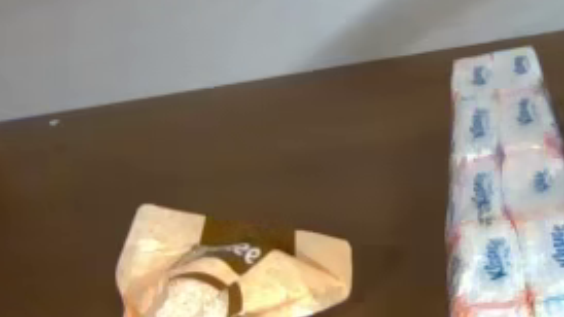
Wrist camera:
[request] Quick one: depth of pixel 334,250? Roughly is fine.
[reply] roughly 36 centimetres
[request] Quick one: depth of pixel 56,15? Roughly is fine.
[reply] roughly 69 centimetres
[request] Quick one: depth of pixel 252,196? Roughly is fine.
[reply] roughly 49 centimetres
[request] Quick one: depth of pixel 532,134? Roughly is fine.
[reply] roughly 32 centimetres
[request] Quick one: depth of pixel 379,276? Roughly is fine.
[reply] roughly 38 centimetres
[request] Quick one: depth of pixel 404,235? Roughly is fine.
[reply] roughly 40 centimetres
